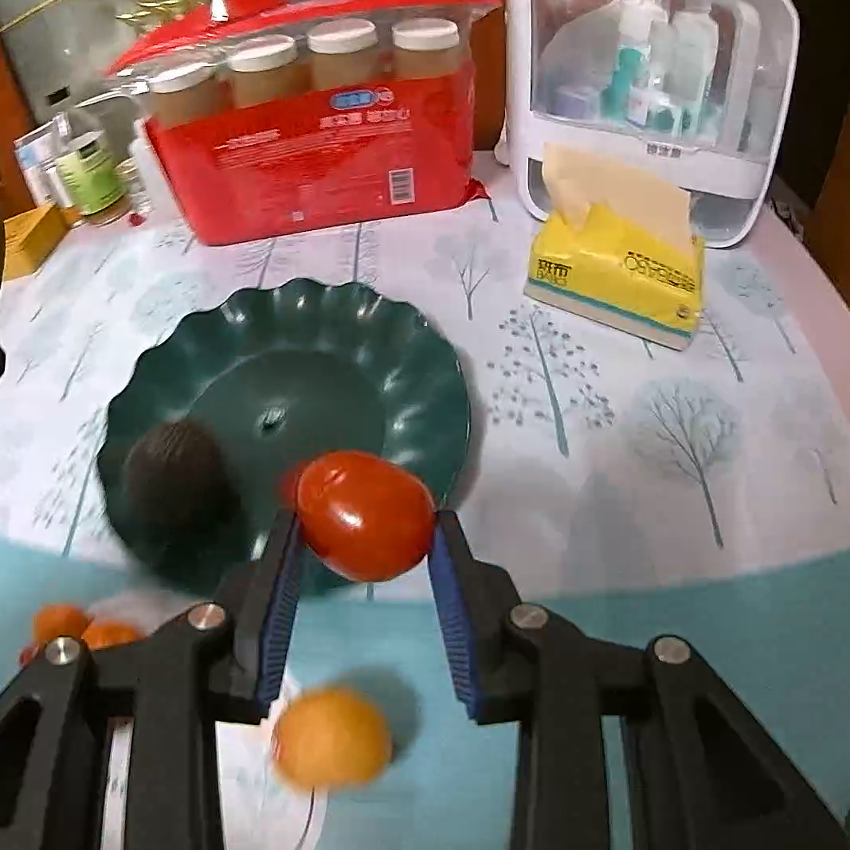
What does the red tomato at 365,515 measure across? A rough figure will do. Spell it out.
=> Three centimetres
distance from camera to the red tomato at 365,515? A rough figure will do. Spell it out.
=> Eleven centimetres
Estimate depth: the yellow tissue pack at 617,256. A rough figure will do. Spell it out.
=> Thirty centimetres
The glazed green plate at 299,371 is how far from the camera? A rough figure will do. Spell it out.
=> Thirty-four centimetres
